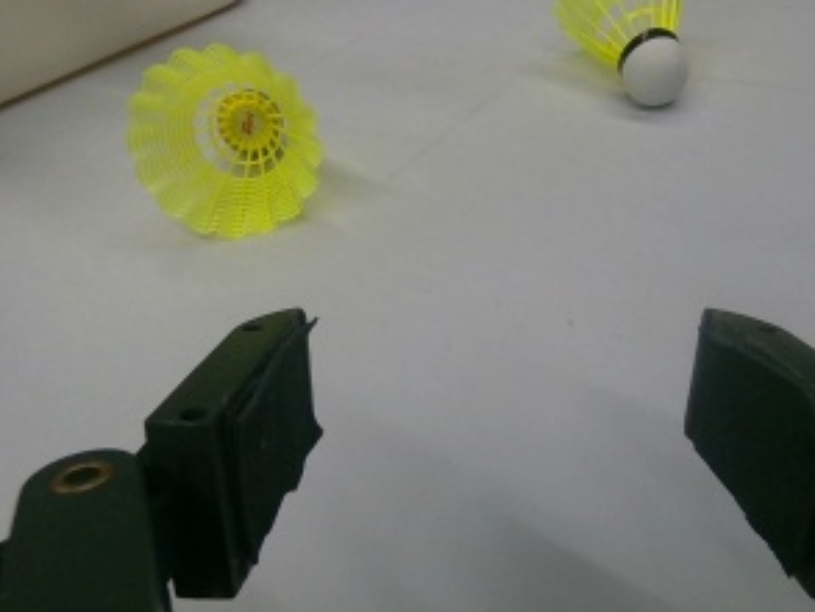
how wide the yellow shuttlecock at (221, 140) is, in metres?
0.064

